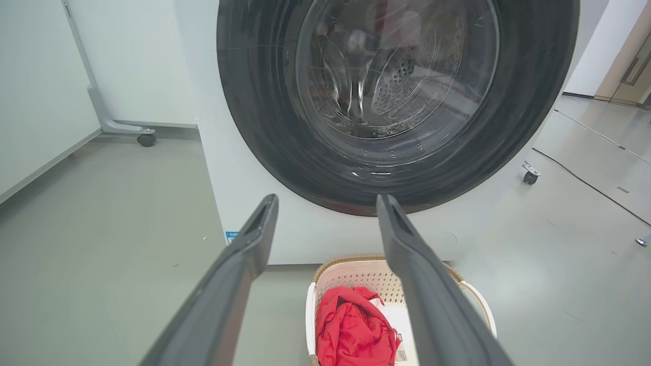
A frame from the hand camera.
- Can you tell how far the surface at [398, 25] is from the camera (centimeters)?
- 35.9 cm from the camera.
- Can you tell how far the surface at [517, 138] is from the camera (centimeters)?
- 40.5 cm from the camera.
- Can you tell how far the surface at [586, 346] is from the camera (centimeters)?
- 54.6 cm from the camera.
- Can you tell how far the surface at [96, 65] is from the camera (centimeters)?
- 101.6 cm from the camera.
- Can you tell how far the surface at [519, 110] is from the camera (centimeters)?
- 38.3 cm from the camera.
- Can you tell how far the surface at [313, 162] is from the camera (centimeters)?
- 43.3 cm from the camera.
